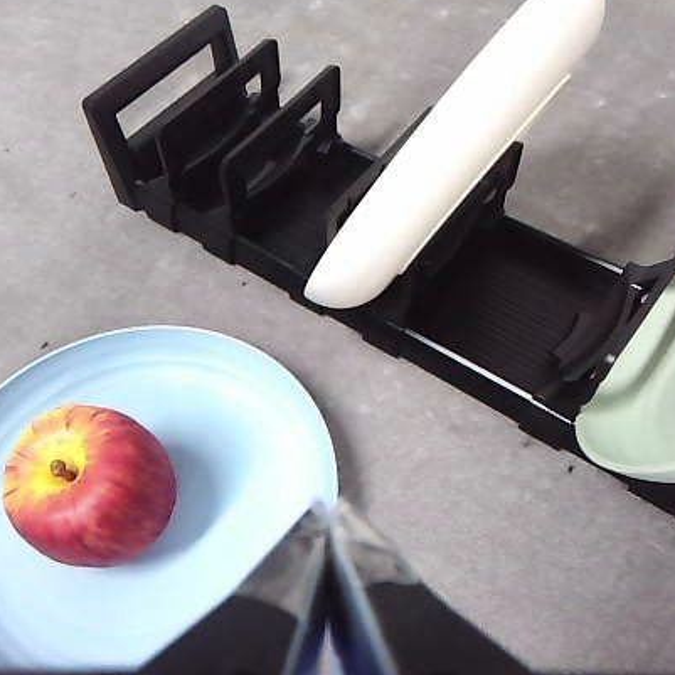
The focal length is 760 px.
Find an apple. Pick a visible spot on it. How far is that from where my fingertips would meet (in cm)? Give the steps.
Where the fingertips would meet: pixel (329, 524), depth ≈ 13.4 cm
Apple: pixel (90, 483), depth ≈ 31.9 cm
Forward = object depth - fingertip depth = 31.9 - 13.4 = 18.5 cm
Right of the fingertips ≈ -10.1 cm
Down from the fingertips ≈ 1.9 cm
Straight-line distance = sqrt(forward^2 + right^2 + down^2) = sqrt(18.5^2 + (-10.1)^2 + 1.9^2) = 21.2 cm
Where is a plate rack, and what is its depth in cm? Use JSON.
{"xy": [285, 197], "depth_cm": 49.2}
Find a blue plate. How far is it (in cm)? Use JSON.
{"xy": [233, 433], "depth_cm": 39.6}
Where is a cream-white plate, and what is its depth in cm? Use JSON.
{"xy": [458, 147], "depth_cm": 27.7}
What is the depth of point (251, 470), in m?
0.384
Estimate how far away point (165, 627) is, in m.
0.344
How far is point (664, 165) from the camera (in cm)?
49.7
